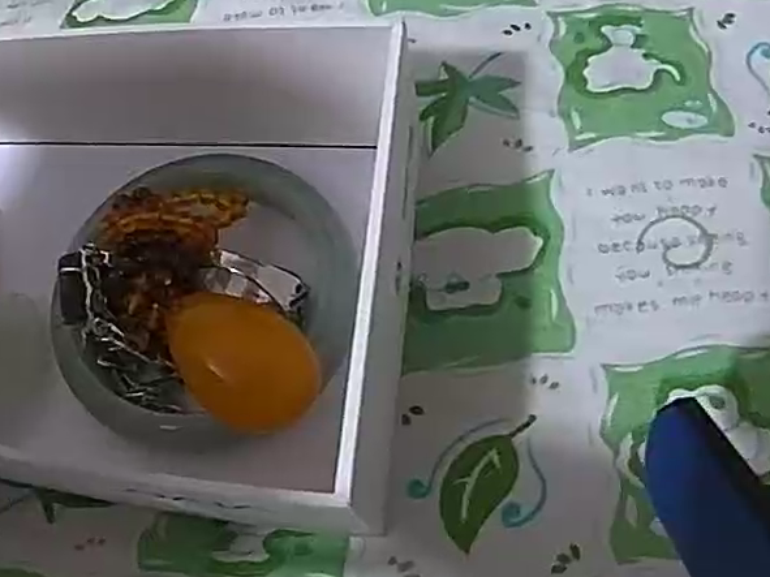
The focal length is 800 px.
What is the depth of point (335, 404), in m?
0.162
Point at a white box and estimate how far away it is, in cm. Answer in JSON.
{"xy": [50, 124], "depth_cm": 20.7}
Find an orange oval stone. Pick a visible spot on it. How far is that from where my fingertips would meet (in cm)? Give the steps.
Where the fingertips would meet: at (320, 407), depth ≈ 12.9 cm
Orange oval stone: at (253, 370), depth ≈ 15.1 cm
Ahead = object depth − fingertip depth = 15.1 − 12.9 = 2.2 cm
Right of the fingertips ≈ -1.3 cm
Down from the fingertips ≈ -0.1 cm
Straight-line distance = √(ahead² + right² + down²) = √(2.2² + (-1.3)² + (-0.1)²) = 2.6 cm
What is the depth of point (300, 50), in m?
0.168
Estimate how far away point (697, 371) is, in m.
0.150
